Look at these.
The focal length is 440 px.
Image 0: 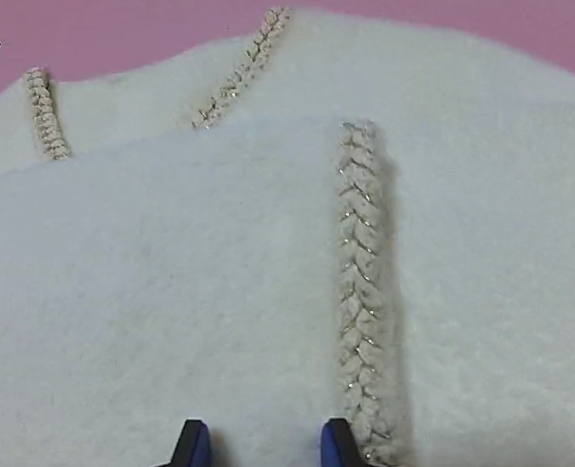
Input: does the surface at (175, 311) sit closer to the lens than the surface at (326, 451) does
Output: No
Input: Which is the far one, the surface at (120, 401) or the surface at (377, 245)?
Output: The surface at (377, 245)
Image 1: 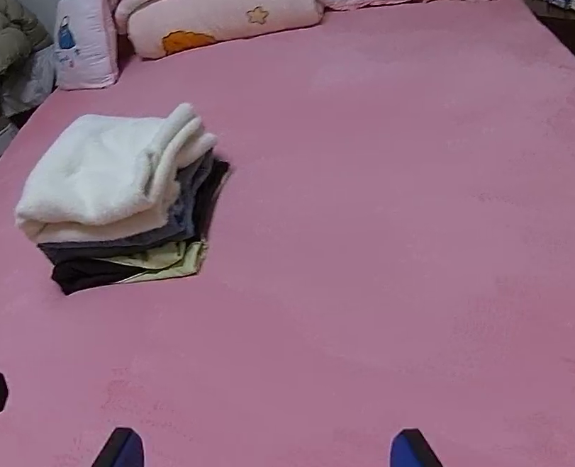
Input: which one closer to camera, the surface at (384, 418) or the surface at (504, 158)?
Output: The surface at (384, 418)
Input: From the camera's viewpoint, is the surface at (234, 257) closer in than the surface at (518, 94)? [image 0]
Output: Yes
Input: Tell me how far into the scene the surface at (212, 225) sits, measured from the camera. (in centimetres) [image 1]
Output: Approximately 68.2cm
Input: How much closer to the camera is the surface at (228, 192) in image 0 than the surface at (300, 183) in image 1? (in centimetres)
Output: 54.1cm
